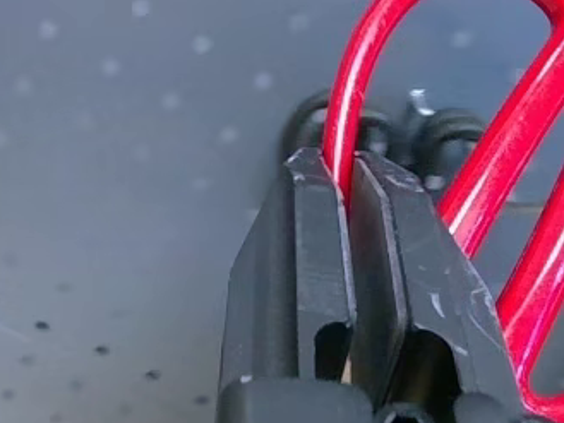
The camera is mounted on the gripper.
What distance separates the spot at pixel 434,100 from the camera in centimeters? Close to 22.5 centimetres.
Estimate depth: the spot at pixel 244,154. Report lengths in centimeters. Depth: 24.3 centimetres.
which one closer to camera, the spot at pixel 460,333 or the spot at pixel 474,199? The spot at pixel 460,333 is closest.
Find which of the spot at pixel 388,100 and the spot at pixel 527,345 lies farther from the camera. The spot at pixel 388,100 is farther.
